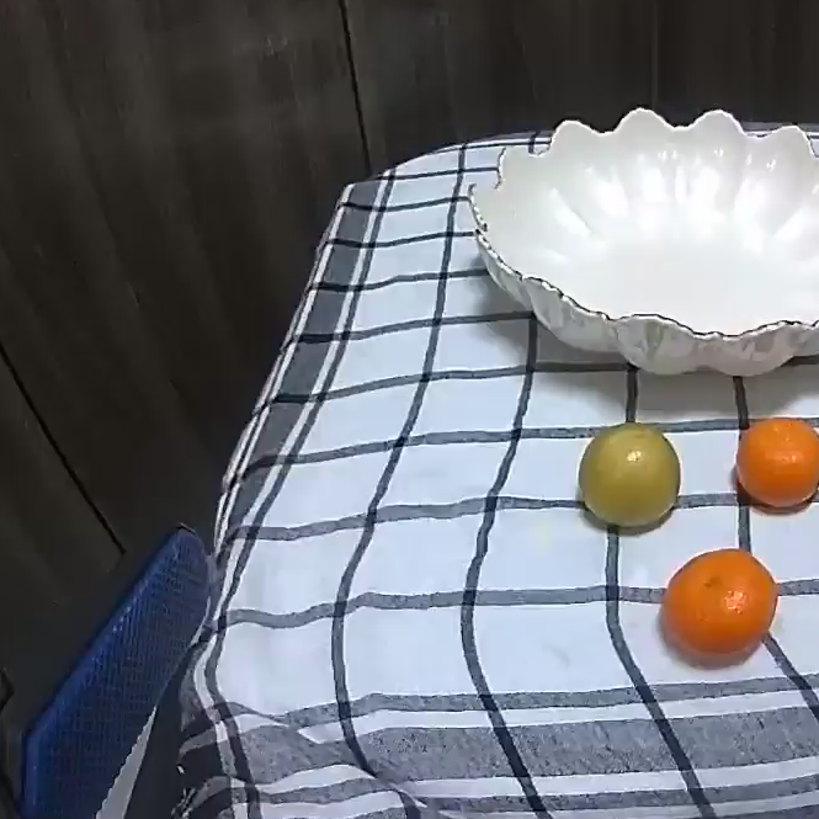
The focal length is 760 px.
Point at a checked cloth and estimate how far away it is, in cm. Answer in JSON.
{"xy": [453, 804], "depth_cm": 24.4}
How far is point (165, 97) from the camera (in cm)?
56.6
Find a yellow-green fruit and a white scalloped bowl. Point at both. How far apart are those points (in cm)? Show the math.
Yellow-green fruit: at (632, 476), depth ~ 33.0 cm
White scalloped bowl: at (721, 248), depth ~ 53.5 cm
Gap across the image ~ 15.4 cm
Depth gap = 53.5 - 33.0 = 20.5 cm
Straight-line distance = sqrt(gap across the image**2 + depth gap**2) = sqrt(15.4**2 + 20.5**2) = 25.6 cm
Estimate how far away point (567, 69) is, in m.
0.86
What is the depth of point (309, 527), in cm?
35.5
